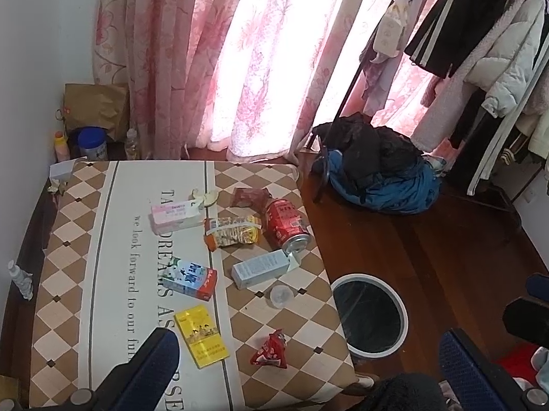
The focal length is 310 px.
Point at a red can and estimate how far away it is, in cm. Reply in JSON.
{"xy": [289, 233], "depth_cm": 58.7}
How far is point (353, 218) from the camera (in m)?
1.395
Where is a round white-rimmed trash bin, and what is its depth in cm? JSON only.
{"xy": [371, 309], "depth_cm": 91.1}
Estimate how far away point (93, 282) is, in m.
0.445
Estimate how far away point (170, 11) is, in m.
0.712
